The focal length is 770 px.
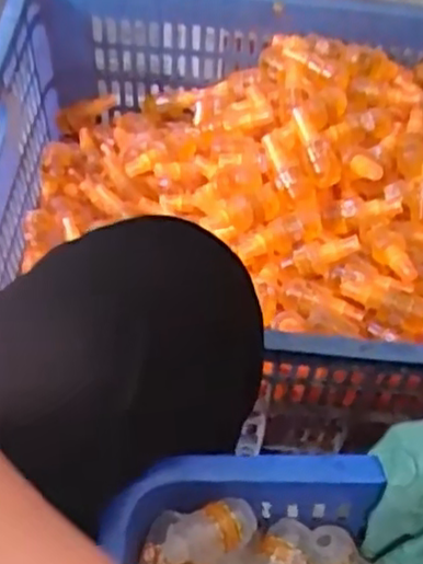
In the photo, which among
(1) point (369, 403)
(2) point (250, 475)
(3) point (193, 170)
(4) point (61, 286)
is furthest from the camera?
(3) point (193, 170)

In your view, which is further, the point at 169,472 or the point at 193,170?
the point at 193,170

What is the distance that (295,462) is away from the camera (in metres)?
0.44

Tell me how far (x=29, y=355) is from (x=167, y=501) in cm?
17.7

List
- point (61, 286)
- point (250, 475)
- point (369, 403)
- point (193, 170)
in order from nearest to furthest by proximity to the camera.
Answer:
point (250, 475), point (61, 286), point (369, 403), point (193, 170)

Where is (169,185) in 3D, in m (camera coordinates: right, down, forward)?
(-0.044, -0.097, 0.808)

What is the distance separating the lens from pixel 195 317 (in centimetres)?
55.6

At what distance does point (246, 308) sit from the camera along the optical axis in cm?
55.3

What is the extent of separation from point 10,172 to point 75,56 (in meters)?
0.18

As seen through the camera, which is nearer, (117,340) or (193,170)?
(117,340)

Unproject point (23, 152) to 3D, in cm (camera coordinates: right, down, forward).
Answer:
(-20.2, -13.6, 84.5)

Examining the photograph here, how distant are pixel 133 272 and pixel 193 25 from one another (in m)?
0.45

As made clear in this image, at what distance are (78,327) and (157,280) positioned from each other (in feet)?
0.24

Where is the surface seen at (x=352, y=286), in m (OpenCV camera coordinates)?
(0.122, 0.005, 0.666)

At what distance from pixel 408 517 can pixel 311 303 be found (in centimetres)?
25.6

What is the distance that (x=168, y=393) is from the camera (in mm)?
603

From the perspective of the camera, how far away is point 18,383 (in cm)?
58.0

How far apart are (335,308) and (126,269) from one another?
22.6cm

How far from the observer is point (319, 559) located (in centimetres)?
47.8

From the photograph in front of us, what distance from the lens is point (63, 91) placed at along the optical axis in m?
0.95

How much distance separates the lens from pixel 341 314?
0.66 meters

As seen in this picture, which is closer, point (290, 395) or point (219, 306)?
point (219, 306)

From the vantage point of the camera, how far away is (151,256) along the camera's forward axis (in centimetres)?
50.7
